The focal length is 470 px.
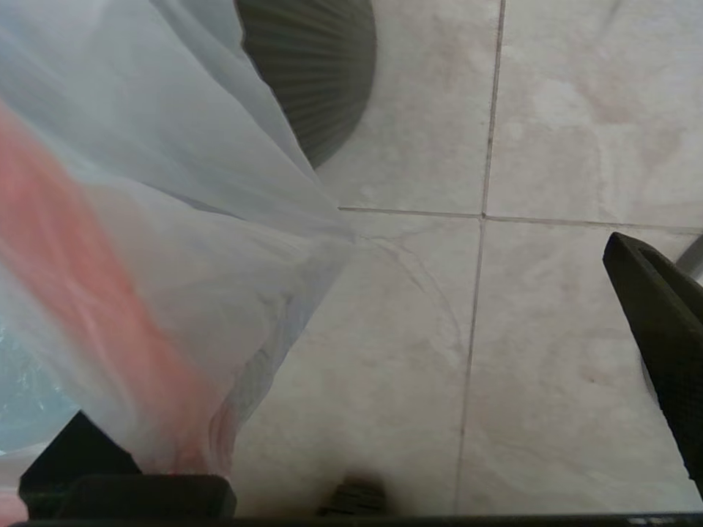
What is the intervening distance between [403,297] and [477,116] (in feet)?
0.532

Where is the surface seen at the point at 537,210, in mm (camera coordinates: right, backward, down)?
(144, -354, -41)

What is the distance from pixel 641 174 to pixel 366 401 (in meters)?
0.303

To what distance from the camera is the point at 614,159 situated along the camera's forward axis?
0.316 m

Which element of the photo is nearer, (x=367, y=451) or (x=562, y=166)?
(x=562, y=166)

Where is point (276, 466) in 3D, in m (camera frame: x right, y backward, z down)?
(-0.079, -0.513, 0.218)

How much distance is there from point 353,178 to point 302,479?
0.327m

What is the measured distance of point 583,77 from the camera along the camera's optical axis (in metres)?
0.305

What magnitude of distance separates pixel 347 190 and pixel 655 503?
0.426 m

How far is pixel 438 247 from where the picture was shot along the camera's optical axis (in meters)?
0.392

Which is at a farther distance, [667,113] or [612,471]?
[612,471]

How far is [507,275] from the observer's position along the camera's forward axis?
1.248 feet

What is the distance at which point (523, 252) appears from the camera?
0.370 metres

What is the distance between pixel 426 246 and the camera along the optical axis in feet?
1.295

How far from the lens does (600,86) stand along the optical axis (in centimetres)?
30.2

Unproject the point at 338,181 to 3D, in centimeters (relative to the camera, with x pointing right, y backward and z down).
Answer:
(-1.0, -39.7, -6.8)

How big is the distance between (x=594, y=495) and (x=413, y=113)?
0.401 metres

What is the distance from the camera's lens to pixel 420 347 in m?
0.418

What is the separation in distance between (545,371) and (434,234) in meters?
0.154

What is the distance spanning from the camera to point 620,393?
38.6cm
